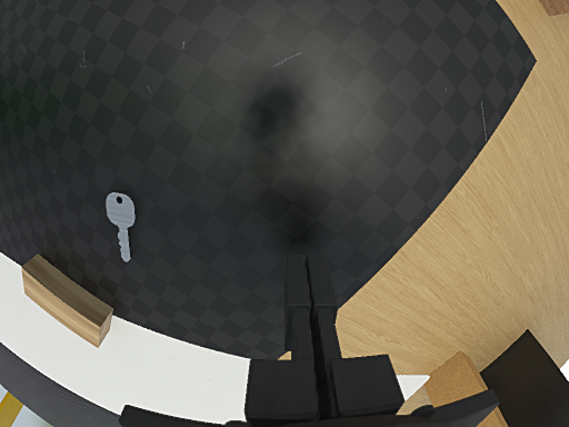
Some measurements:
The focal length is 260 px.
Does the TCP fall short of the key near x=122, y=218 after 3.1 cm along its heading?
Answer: No.
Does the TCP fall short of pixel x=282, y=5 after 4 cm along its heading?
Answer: No.
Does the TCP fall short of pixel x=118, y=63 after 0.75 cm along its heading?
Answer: Yes.
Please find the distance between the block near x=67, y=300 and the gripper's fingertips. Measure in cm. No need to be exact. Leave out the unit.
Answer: 15
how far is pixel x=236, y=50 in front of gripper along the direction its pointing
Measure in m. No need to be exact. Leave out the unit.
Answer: 0.02
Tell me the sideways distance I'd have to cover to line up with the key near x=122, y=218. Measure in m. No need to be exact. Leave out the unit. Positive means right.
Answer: -0.09
